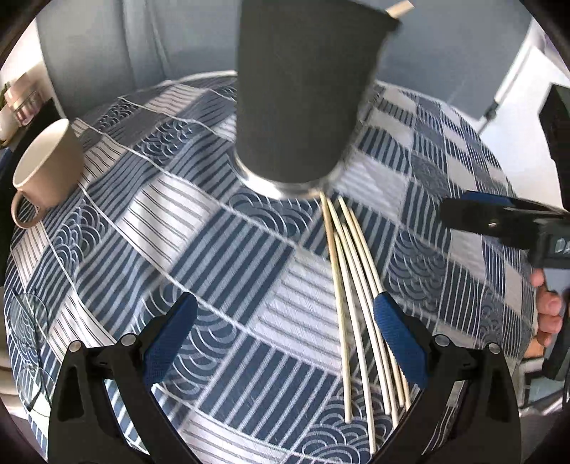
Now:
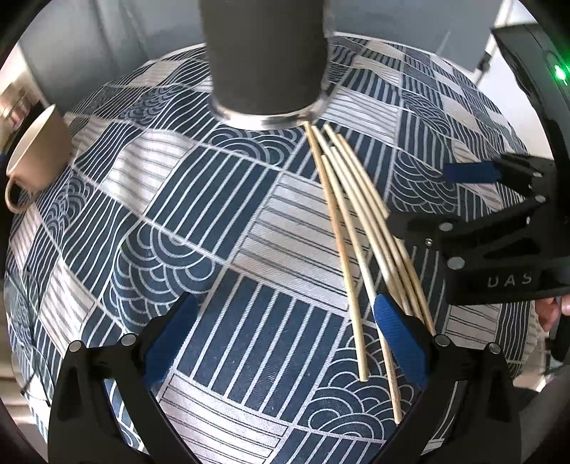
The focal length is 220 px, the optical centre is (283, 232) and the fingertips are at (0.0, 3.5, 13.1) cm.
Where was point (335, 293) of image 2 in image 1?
[332, 358]
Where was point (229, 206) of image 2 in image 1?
[250, 277]
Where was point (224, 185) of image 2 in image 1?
[247, 256]
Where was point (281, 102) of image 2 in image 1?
[303, 173]
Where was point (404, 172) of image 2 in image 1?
[402, 250]
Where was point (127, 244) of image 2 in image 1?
[150, 298]
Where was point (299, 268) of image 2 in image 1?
[306, 337]
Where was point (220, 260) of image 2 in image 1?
[241, 326]
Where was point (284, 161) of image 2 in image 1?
[300, 237]
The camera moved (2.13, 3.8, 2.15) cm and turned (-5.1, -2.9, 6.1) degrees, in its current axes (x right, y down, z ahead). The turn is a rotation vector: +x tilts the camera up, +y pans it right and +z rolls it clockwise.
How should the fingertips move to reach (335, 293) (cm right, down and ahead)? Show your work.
In image 1: (332, 358)
Lens distortion: too large to triangulate
Depth ≈ 12.1 cm
Right of the camera ≈ 3.0 cm
Down from the camera ≈ 3.5 cm
From the fingertips = (right, down, depth) − fingertips = (3.0, 3.5, 12.1) − (0.0, 3.5, 13.1) = (3.0, 0.0, -1.0) cm
If I closed now, would that point be between the fingertips? maybe
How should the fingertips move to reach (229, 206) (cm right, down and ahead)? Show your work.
In image 1: (250, 277)
Lens distortion: small
With the camera's turn undone = (250, 277) rotated by (5.1, 2.9, -6.1) degrees = (266, 259)
Parallax in y = 259 − 206 = 53 px
Pixels from centre = 259 − 232 = 27 px
Depth = (focal length × move down − pixels from centre × move ahead) ÷ parallax = (220 × 3.8 − 27 × 2.15) ÷ 53 = (836 − 58.05) ÷ 53 = 777.95 ÷ 53 = 14.7 cm
Right of the camera ≈ -3.8 cm
Down from the camera ≈ -1.8 cm
From the fingertips = (right, down, depth) − fingertips = (-3.8, -1.8, 14.7) − (0.0, 3.5, 13.1) = (-3.8, -5.3, 1.6) cm
If I closed now, would that point be between the fingertips? no
